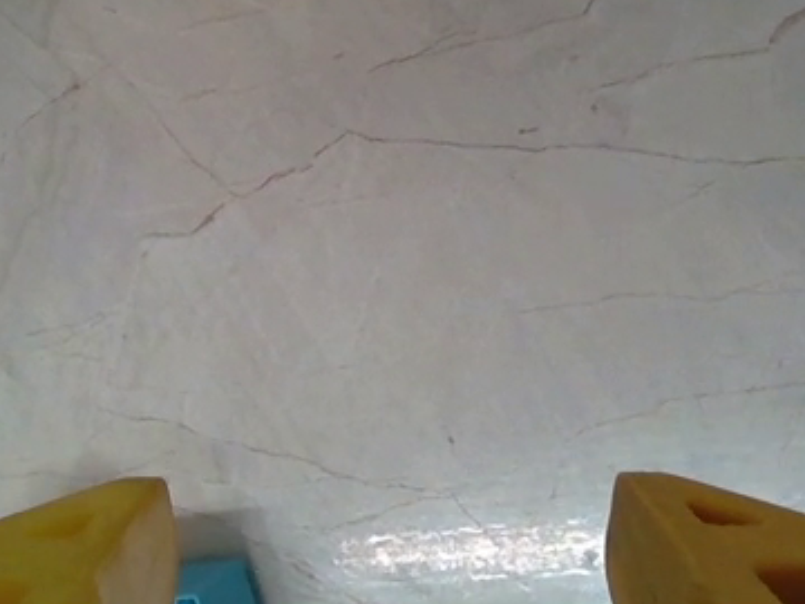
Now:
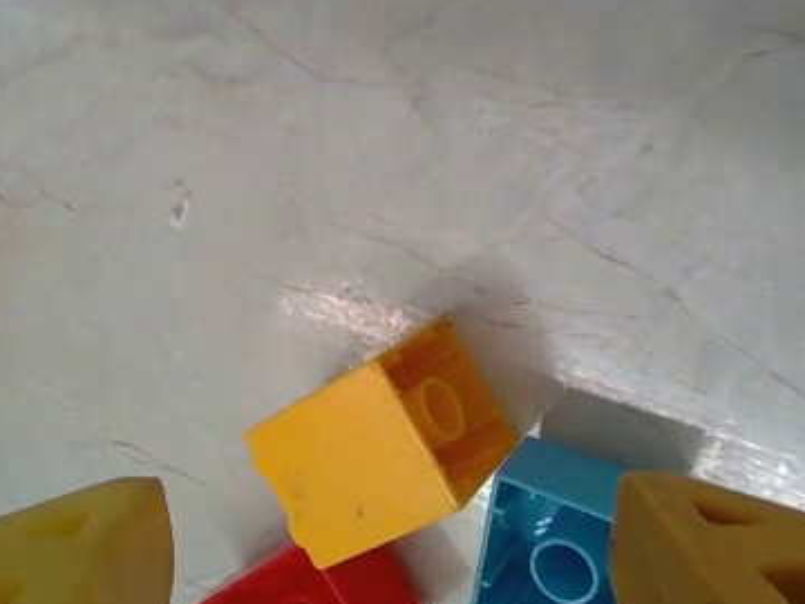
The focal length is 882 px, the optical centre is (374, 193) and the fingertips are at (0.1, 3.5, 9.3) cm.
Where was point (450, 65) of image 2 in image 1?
[14, 338]
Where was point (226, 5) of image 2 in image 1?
out of view
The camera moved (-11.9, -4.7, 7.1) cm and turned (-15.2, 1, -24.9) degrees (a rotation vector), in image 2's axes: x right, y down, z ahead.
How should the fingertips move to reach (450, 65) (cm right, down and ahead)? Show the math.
In image 1: (14, 338)
Lens distortion: small
Without the rotation = (14, 338) rotated by (15.2, -1, 24.9) degrees = (13, -63)
Parallax in x = 13 - 450 = -437 px
Pixels from centre = 13 - 374 = -361 px
Depth = (focal length · move right - pixels from centre · move ahead) / parallax = (882 · (-11.9) - (-361) · 7.1) / (-437) = (-10495.8 - (-2563.1)) / (-437) = -7932.7 / (-437) = 18.2 cm
Right of the camera = (x - centre x) · depth / focal length = (450 - 374) · 18.2 / 882 = 1.6 cm
Down from the camera = (y - centre y) · depth / focal length = (65 - 193) · 18.2 / 882 = -2.6 cm
From the fingertips = (right, down, depth) - fingertips = (1.6, -2.6, 18.2) - (0.1, 3.5, 9.3) = (1.5, -6.1, 8.9) cm
Would closing now pinch that exact spot? no
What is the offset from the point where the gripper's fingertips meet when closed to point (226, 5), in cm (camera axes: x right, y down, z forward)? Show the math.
In image 1: out of view, so can't triangulate
Depth ≈ 20.5 cm
Right of the camera = (x - centre x) · depth / focal length = (226 - 374) · 20.5 / 882 = -3.4 cm
Down from the camera = (y - centre y) · depth / focal length = (5 - 193) · 20.5 / 882 = -4.4 cm
From the fingertips = (right, down, depth) - fingertips = (-3.4, -4.4, 20.5) - (0.1, 3.5, 9.3) = (-3.5, -7.9, 11.2) cm
Would closing now pinch that exact spot? no
